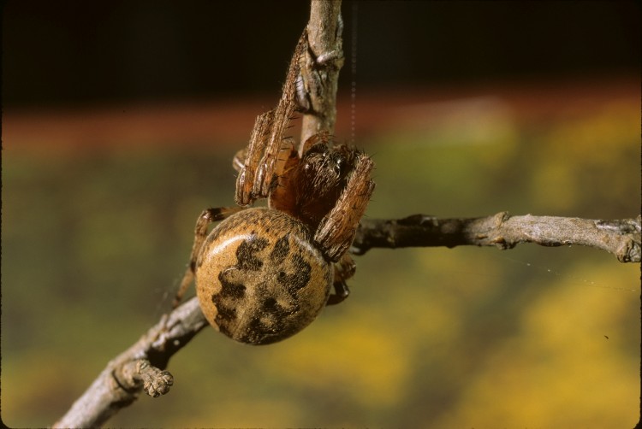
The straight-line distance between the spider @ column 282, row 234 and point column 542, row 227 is 2 centimeters.
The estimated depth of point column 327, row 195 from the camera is 7 centimeters.
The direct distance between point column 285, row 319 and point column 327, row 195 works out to 1 centimeter.
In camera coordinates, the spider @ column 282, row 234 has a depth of 6 centimeters.
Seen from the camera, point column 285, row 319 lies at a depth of 6 centimeters.
